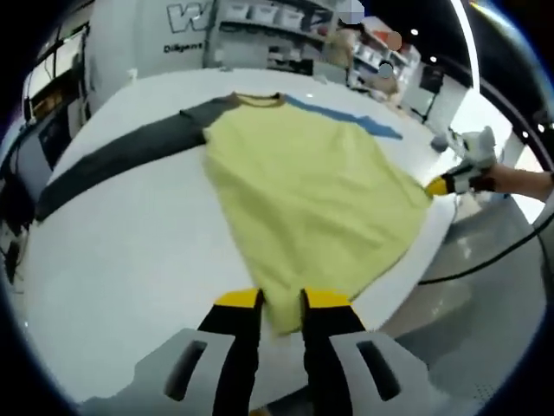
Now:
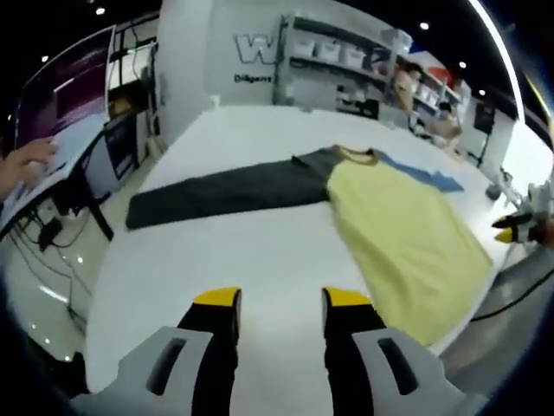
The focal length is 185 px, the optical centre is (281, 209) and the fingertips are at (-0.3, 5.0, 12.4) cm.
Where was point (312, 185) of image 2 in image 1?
[189, 132]
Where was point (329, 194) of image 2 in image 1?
[204, 137]
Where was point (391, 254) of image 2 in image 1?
[273, 190]
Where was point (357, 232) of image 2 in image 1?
[227, 172]
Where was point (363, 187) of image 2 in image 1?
[252, 127]
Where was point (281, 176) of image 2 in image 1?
[157, 130]
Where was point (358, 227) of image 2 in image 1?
[229, 164]
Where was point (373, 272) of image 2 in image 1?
[239, 209]
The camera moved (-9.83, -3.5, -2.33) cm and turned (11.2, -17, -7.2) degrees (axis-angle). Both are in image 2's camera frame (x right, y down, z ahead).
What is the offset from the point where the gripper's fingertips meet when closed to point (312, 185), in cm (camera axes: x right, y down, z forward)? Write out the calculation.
Same point in image 1: (189, 132)
Lens distortion: too large to triangulate
Depth ≈ 30.0 cm
Right of the camera = (x − centre x) × depth ÷ focal length = (312 − 281) × 30.0 ÷ 185 = 5.0 cm
Down from the camera = (y − centre y) × depth ÷ focal length = (185 − 209) × 30.0 ÷ 185 = -3.9 cm
Offset = (right, down, depth) − fingertips = (5.0, -3.9, 30.0) − (-0.3, 5.0, 12.4) = (5.3, -8.9, 17.6) cm
Between the fingers? no
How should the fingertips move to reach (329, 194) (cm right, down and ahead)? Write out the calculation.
Same point in image 1: (204, 137)
Lens distortion: too large to triangulate
Depth ≈ 28.7 cm
Right of the camera ≈ 7.6 cm
Down from the camera ≈ -2.3 cm
Offset = (right, down, depth) − fingertips = (7.6, -2.3, 28.7) − (-0.3, 5.0, 12.4) = (7.9, -7.3, 16.3) cm
Between the fingers? no
